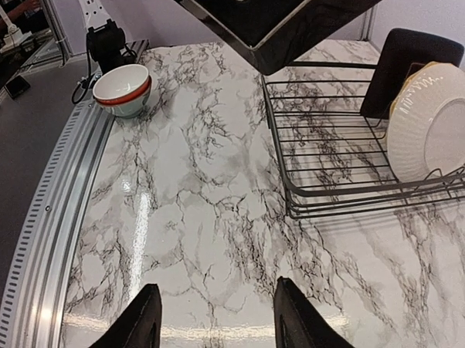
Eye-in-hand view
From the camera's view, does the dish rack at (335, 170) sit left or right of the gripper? right
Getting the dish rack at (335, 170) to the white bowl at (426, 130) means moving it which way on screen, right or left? right
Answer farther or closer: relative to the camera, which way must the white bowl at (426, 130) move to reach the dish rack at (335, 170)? farther
